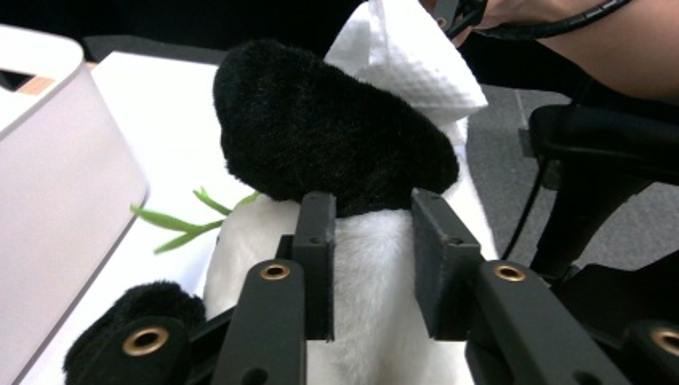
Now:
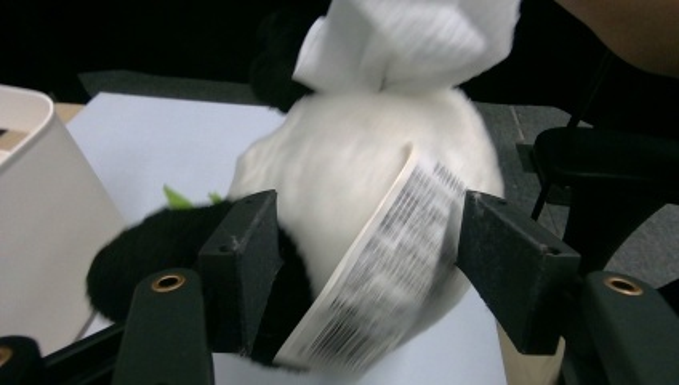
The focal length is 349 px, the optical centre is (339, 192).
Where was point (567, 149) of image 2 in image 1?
[560, 126]
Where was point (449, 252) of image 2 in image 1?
moved
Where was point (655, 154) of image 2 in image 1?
[643, 134]
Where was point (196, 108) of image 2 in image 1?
[206, 71]
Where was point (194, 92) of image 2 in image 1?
[200, 61]
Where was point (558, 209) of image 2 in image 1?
[552, 193]
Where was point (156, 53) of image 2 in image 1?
[162, 20]
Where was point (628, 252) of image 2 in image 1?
[619, 239]
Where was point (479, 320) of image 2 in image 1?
hidden
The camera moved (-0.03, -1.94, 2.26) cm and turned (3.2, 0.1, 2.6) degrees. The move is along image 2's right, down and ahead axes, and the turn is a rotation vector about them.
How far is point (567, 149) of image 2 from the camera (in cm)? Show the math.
Match in image 1: (560, 126)
Lens distortion: small
Corrected for the turn = (560, 126) rotated by (-3.2, -0.1, -2.6) degrees = (554, 136)
Shift in x = 554 − 567 = -13 px
Pixels from centre = 554 − 339 = 215 px
Depth = (focal length × move right − pixels from centre × move ahead) / shift = (349 × (-0.03) − 215 × 2.26) / (-13) = (-10.47 − 485.9) / (-13) = -496.37 / (-13) = 38.2 cm
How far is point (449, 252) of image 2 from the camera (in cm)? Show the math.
Match in image 1: it moved, so can't triangulate
Estimated depth ≈ 12.5 cm
